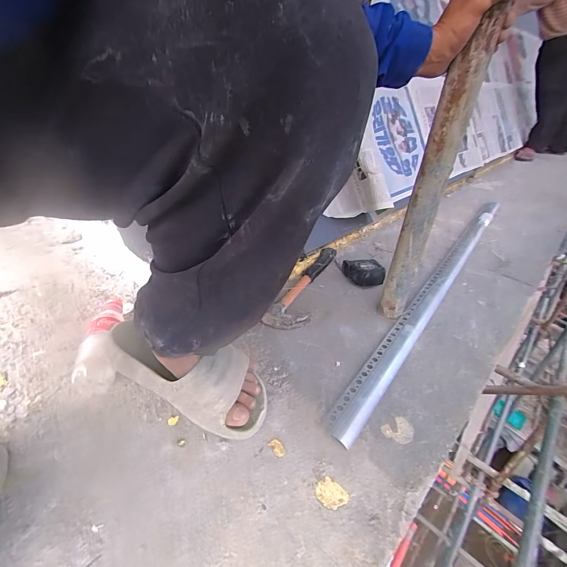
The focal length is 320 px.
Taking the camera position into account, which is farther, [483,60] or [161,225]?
[483,60]

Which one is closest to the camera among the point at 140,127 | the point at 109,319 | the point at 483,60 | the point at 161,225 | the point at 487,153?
the point at 140,127

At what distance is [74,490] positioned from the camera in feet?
1.203

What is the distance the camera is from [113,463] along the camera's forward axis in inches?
15.57

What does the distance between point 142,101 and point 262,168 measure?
0.202ft

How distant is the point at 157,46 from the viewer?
4.90 inches

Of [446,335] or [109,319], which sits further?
[446,335]

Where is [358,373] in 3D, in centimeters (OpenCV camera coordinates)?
(12.4, 14.8, 52.3)

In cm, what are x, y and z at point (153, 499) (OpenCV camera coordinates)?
(-14.9, 24.7, 36.4)

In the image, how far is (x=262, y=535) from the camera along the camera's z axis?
0.339m

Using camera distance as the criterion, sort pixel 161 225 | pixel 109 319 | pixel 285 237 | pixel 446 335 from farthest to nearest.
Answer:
pixel 446 335, pixel 109 319, pixel 161 225, pixel 285 237

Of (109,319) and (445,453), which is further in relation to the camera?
(109,319)

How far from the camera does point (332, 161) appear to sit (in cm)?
15.2

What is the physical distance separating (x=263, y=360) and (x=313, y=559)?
276mm

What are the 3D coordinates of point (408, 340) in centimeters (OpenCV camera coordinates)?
(23.1, 10.5, 58.8)

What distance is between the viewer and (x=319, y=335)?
0.602m

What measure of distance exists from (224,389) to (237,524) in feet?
0.472

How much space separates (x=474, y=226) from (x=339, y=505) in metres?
0.969

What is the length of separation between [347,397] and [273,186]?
0.407 metres

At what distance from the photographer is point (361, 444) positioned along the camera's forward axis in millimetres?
431

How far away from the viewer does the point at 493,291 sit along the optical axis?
758mm

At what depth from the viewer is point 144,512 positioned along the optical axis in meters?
0.354

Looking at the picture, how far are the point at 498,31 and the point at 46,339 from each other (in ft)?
2.621
